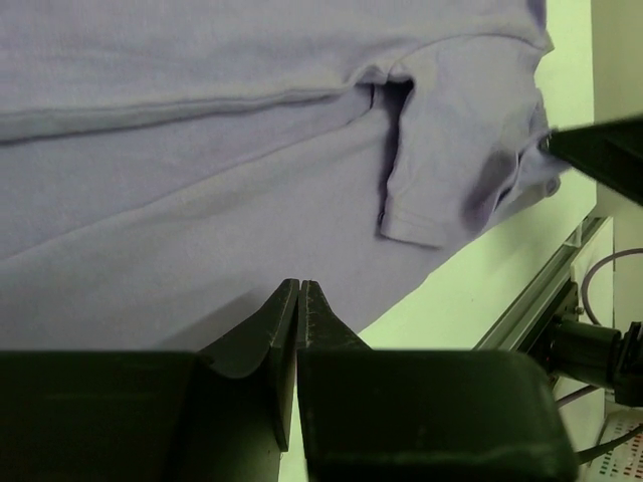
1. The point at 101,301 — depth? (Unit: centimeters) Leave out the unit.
13.1
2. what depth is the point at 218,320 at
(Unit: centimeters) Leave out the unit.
16.1
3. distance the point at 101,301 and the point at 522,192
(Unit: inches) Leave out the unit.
12.3
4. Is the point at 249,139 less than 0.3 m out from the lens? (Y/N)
Y.
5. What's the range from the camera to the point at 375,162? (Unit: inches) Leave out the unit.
8.7
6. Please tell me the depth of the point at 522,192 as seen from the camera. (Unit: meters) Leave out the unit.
0.321
